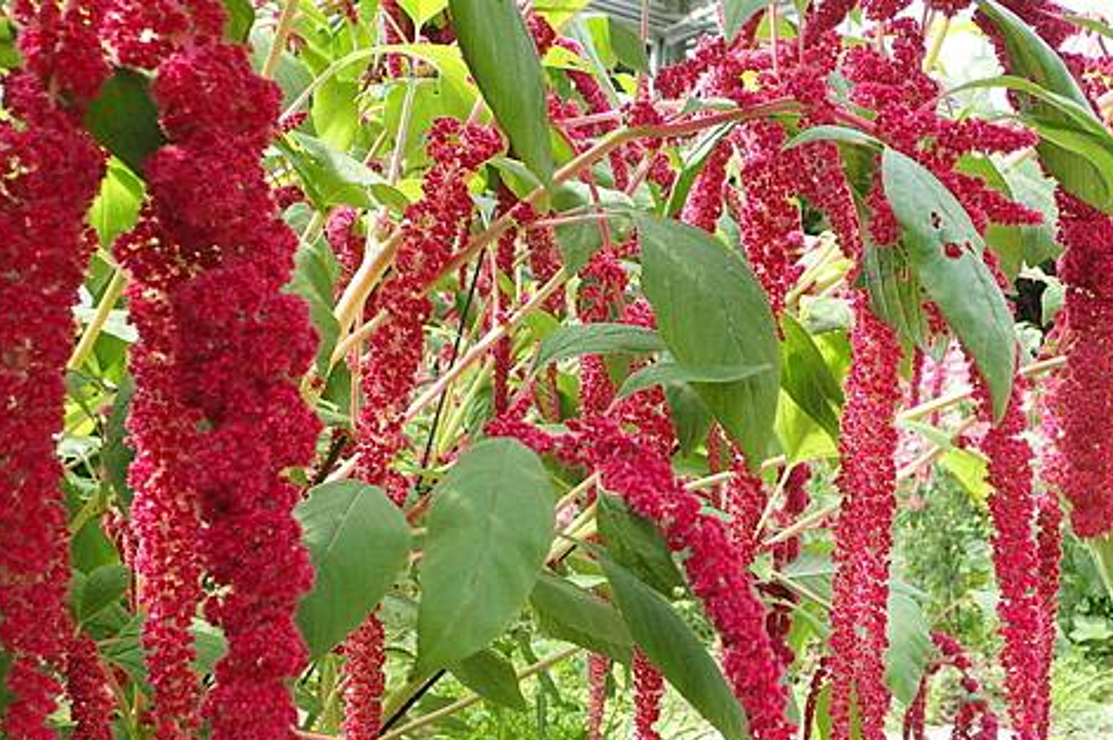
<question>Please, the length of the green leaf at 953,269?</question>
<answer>12.2cm</answer>
